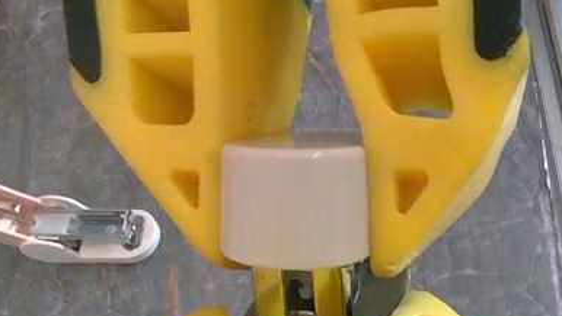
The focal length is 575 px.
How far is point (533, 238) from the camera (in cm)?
28.3
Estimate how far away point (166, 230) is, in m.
0.304
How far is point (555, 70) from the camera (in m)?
0.338
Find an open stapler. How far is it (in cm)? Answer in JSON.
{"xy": [33, 216], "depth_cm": 29.0}
